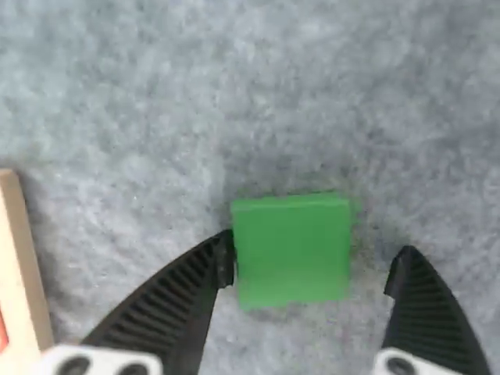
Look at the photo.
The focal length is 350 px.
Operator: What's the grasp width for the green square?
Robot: 0.038 meters.
